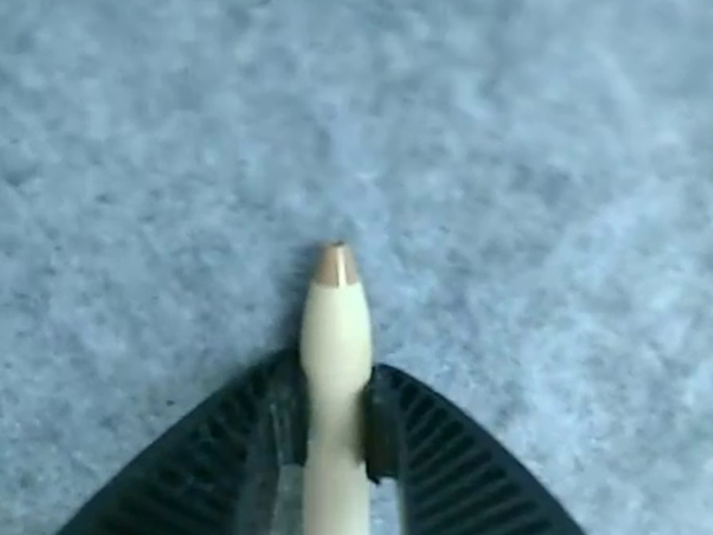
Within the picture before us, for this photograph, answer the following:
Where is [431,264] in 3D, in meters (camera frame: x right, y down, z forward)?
(0.011, 0.000, 0.106)

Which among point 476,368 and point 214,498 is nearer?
point 214,498

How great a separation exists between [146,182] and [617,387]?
0.077m

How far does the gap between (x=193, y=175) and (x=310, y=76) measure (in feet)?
0.072

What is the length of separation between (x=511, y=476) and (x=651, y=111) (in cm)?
5.2

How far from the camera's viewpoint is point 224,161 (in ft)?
0.331

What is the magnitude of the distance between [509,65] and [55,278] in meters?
0.073

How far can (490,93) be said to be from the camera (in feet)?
0.312

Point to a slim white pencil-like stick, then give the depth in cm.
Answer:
(336, 334), 10.7 cm

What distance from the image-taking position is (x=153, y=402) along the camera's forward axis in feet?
0.387

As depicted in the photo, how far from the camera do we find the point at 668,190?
9.9 cm

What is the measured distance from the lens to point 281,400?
107mm

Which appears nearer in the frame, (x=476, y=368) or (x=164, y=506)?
(x=164, y=506)

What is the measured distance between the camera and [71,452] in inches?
4.82

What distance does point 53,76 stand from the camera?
0.097 m

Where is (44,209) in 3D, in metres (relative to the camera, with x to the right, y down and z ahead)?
(-0.045, -0.008, 0.105)

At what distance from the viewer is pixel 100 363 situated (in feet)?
0.379
